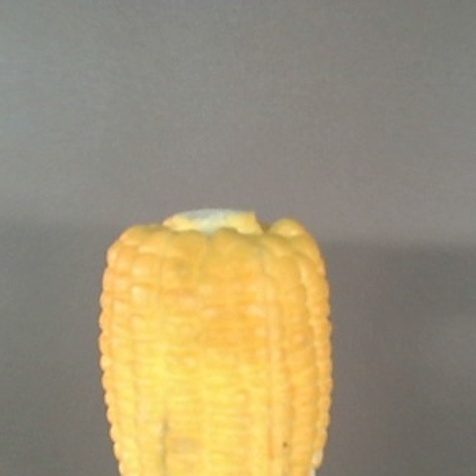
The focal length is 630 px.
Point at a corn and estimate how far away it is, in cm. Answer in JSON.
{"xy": [215, 299], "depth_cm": 12.2}
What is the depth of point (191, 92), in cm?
25.6
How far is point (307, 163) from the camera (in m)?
0.261
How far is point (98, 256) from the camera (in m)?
0.271
